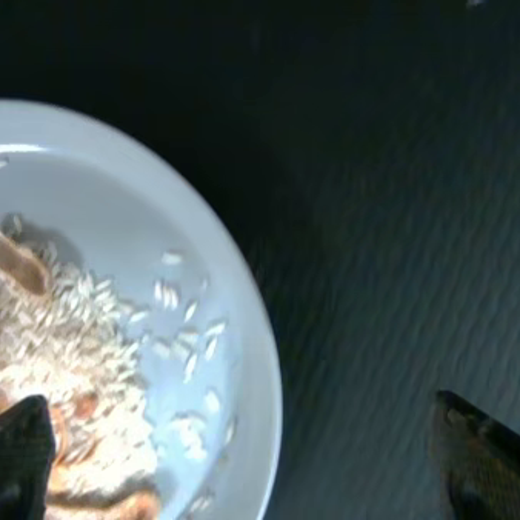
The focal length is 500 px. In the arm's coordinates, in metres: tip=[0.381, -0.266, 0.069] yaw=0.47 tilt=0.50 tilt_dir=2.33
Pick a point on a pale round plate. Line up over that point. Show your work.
Pale round plate: at (91, 188)
Where the gripper would land: (267, 366)
Offset right in the image ≈ -0.060 m
Offset up in the image ≈ 0.053 m
Image right, in the arm's axes = (cos(yaw), sin(yaw)) = (cos(0.47), sin(0.47)) = (0.892, 0.453)
Image up, in the arm's axes = (-sin(yaw), cos(yaw)) = (-0.453, 0.892)
Move = offset right × image right + offset up × image up = -0.060 × (0.892, 0.453) + 0.053 × (-0.453, 0.892) = (-0.078, 0.020) m
Goal = tip + move = (0.381, -0.266) + (-0.078, 0.020) = (0.303, -0.246) m
Length of the move = √((-0.078)² + 0.020²) = 0.081 m
Lined up to begin with (within 0.02 m)? 0.081 ≥ 0.02, so no
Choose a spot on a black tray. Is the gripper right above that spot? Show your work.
Black tray: at (453, 157)
Where the gripper would land: (267, 366)
Offset right in the image ≈ 0.055 m
Offset up in the image ≈ 0.063 m
Image right, in the arm's axes = (cos(yaw), sin(yaw)) = (cos(0.47), sin(0.47)) = (0.892, 0.453)
Image up, in the arm's axes = (-sin(yaw), cos(yaw)) = (-0.453, 0.892)
Move = offset right × image right + offset up × image up = 0.055 × (0.892, 0.453) + 0.063 × (-0.453, 0.892) = (0.021, 0.081) m
Goal = tip + move = (0.381, -0.266) + (0.021, 0.081) = (0.402, -0.185) m
Length of the move = √(0.021² + 0.081²) = 0.084 m
Lined up (within 0.02 m)? 0.084 ≥ 0.02, so no
